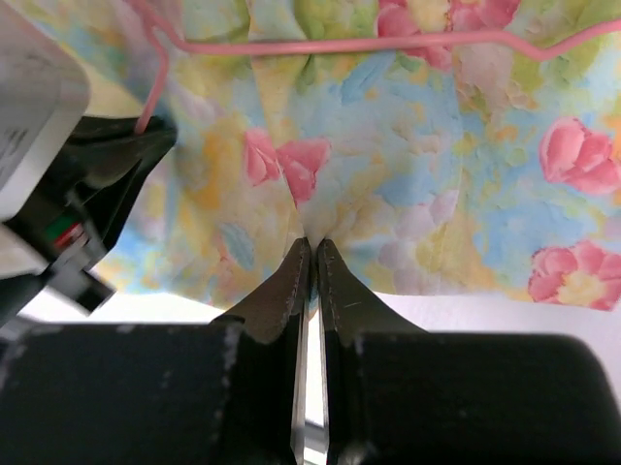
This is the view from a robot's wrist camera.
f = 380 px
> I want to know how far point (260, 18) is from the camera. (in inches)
Approximately 6.8 in.
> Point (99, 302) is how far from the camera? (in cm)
Approximately 16.7 cm.
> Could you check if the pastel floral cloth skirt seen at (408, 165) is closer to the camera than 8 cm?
No.
